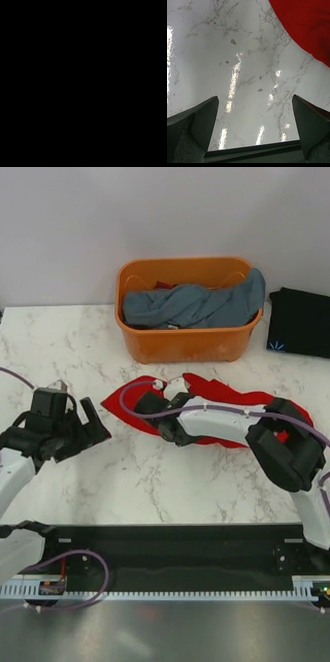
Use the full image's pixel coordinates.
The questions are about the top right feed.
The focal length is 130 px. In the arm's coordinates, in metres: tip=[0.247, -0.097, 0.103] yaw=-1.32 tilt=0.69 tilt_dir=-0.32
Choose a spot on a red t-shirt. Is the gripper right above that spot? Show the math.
Red t-shirt: at (315, 27)
Where the gripper would land: (233, 77)
Offset right in the picture ≈ 0.163 m
Offset up in the picture ≈ 0.083 m
Picture right, in the arm's axes = (cos(yaw), sin(yaw)) = (cos(-1.32), sin(-1.32)) = (0.248, -0.969)
Picture up, in the arm's axes = (-sin(yaw), cos(yaw)) = (0.969, 0.248)
Move = offset right · picture right + offset up · picture up = 0.163 · (0.248, -0.969) + 0.083 · (0.969, 0.248) = (0.121, -0.137) m
Goal = tip + move = (0.247, -0.097) + (0.121, -0.137) = (0.368, -0.234) m
Distance to move = √(0.121² + (-0.137)²) = 0.183 m
Lined up (within 0.02 m)? 0.183 ≥ 0.02, so no
